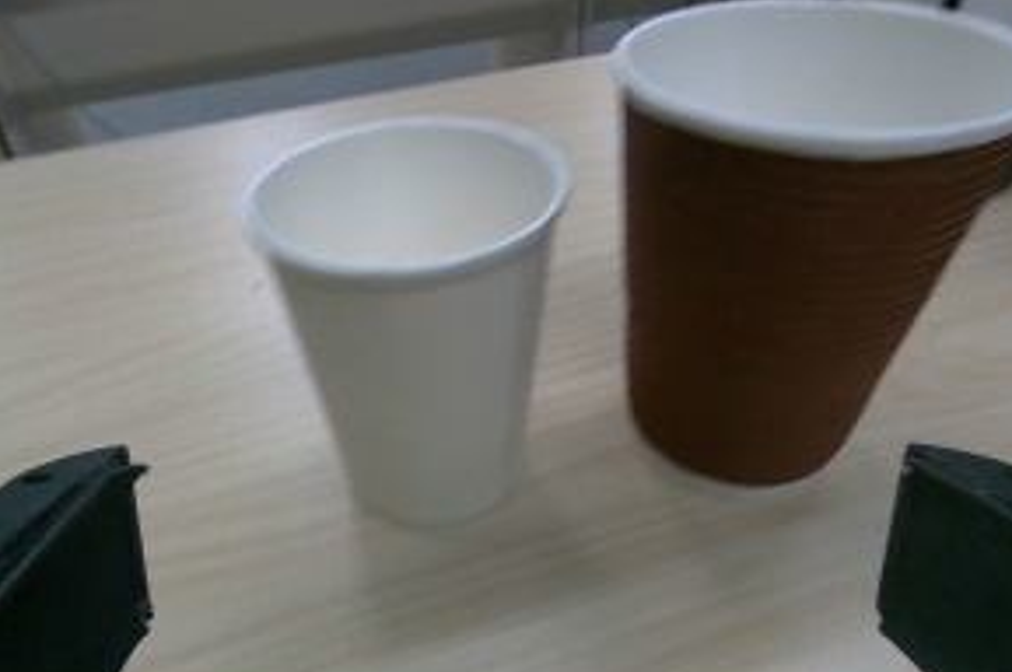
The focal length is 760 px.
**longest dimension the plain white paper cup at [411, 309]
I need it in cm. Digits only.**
10.4

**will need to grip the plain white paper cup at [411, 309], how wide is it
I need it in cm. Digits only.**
6.2

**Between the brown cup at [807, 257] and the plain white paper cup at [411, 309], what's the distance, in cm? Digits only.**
8.4

